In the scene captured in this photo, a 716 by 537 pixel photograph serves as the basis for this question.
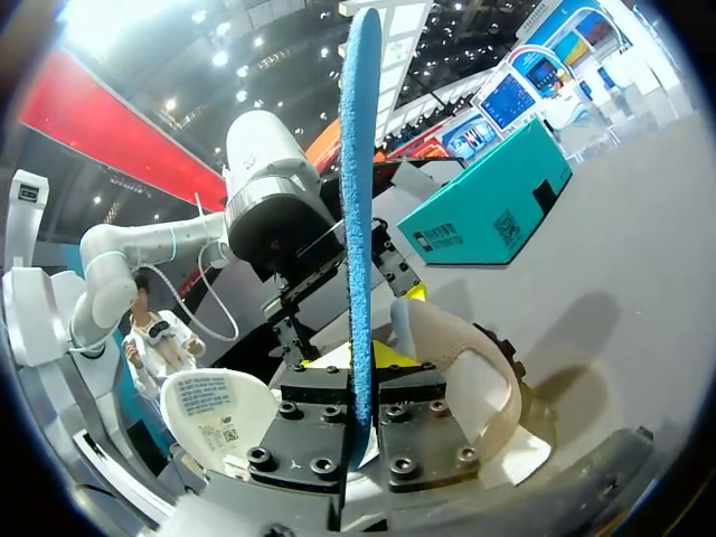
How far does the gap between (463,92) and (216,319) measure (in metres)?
9.799

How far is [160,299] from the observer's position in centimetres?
353.7

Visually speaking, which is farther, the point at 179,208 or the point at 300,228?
the point at 179,208

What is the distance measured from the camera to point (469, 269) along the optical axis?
400mm

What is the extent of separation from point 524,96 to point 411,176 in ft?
23.552

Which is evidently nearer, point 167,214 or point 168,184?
point 168,184

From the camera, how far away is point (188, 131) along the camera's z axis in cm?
399.1

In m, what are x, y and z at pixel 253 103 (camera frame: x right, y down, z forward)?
(-2.732, -3.948, 4.651)

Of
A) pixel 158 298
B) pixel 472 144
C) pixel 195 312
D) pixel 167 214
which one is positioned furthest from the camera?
pixel 472 144

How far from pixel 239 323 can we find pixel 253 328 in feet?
0.595

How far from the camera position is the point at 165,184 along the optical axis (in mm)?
3980

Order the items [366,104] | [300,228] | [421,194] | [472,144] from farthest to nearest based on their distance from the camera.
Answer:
[472,144], [421,194], [300,228], [366,104]

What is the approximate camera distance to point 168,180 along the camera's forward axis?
4.018m

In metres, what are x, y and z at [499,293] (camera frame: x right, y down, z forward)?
(0.175, 0.044, 0.261)

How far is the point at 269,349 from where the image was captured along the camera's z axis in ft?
8.055

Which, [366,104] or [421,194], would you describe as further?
[421,194]

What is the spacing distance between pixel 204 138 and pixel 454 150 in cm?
746.1

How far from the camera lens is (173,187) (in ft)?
13.960

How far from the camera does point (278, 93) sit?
190.67 inches

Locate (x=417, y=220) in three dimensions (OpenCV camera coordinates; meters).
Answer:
(0.122, -0.080, 0.491)

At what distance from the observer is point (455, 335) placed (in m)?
0.094

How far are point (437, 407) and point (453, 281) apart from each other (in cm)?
37.7

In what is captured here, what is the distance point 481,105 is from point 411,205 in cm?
639.7
